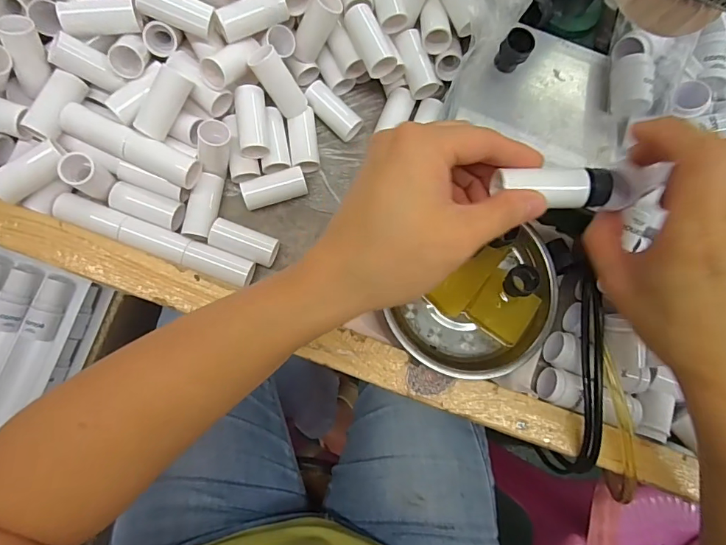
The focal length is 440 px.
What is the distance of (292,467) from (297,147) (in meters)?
0.329

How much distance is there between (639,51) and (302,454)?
506mm

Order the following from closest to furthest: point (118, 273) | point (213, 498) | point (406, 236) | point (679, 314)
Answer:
1. point (406, 236)
2. point (679, 314)
3. point (118, 273)
4. point (213, 498)

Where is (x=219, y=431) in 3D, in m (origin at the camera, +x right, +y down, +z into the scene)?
(-0.136, 0.150, 0.417)

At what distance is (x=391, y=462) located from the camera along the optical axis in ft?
1.382

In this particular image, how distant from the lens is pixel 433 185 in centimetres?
19.4

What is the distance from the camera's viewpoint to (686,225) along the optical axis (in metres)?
0.197

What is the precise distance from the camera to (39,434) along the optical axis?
0.693 feet

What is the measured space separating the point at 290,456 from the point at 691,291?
39.8 centimetres

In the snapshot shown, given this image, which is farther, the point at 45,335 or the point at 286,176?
the point at 45,335

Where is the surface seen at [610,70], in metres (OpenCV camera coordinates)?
(0.178, -0.145, 0.318)

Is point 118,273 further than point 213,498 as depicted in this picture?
No

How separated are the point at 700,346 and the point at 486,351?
0.137 m

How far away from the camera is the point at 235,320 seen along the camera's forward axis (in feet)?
0.681

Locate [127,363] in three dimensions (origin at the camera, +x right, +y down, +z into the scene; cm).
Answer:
(-11.4, 4.4, 21.4)

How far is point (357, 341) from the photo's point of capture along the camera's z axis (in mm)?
302

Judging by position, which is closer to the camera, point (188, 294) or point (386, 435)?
point (188, 294)

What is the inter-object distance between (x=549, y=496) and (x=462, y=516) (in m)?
0.262

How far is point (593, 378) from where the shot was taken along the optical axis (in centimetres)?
29.7

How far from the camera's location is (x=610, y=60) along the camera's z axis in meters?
0.319

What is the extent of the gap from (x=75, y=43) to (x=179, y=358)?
0.224 m

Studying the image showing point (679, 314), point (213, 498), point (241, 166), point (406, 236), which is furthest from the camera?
point (213, 498)

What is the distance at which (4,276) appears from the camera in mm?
408
